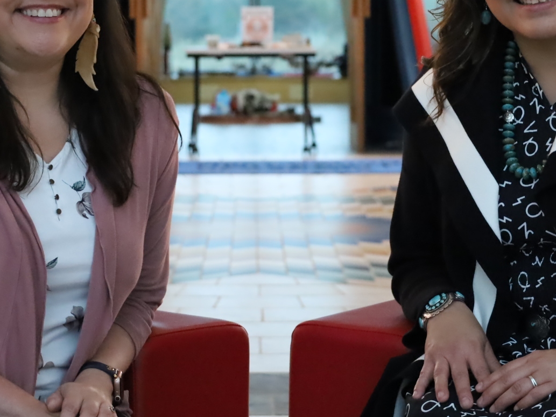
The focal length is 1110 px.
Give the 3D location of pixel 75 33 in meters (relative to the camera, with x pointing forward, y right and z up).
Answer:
(1.68, -0.31, 0.27)

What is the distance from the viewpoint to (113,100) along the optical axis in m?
1.75

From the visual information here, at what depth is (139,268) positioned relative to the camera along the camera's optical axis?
68.5 inches

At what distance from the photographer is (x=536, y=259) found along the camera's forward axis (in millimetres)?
1648

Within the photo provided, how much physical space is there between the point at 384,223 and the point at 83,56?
4756 mm

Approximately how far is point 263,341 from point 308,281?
3.43ft

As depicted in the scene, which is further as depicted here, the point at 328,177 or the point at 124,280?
the point at 328,177

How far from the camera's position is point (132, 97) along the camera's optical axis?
178 cm

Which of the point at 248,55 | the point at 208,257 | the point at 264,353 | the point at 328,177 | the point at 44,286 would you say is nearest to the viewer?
the point at 44,286

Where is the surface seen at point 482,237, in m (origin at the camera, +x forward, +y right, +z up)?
(1.66, 0.31, -0.04)

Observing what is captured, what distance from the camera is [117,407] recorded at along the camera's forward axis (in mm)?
1691

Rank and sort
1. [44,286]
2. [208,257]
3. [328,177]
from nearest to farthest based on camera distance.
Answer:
[44,286], [208,257], [328,177]

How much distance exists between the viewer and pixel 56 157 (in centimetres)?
169

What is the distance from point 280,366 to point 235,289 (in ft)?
3.97

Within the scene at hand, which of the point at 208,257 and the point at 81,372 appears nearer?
the point at 81,372

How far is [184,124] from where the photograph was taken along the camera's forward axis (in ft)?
44.2

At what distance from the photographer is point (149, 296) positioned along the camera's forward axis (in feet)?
5.93

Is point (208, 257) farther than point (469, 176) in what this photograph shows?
Yes

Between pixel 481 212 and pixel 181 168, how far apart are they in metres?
7.11

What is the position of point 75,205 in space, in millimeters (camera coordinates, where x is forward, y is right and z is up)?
(1665, -303, 5)

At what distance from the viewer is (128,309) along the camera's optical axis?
5.82 feet

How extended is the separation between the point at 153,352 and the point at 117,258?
171 mm

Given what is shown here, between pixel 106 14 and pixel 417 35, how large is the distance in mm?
8311
